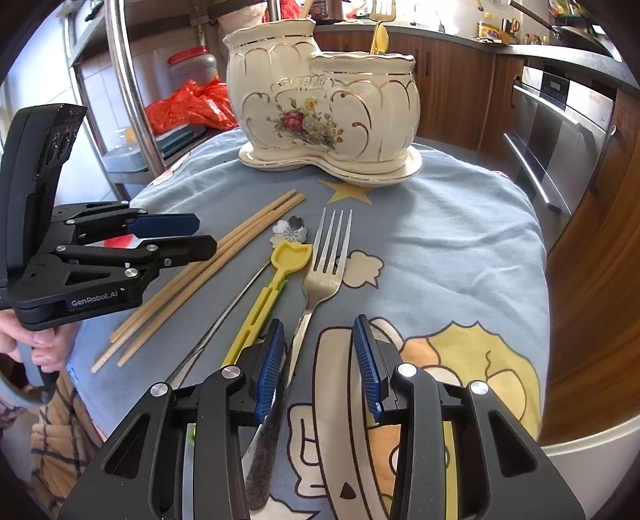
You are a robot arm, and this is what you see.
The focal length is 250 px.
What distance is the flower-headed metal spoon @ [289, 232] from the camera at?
171 mm or so.

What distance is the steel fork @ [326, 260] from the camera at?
159 mm or so.

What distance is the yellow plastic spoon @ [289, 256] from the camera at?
160 mm or so.

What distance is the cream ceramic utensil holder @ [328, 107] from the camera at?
149 mm or so.

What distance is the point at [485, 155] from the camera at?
1013 mm or so.

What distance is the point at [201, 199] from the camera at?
213 mm or so.

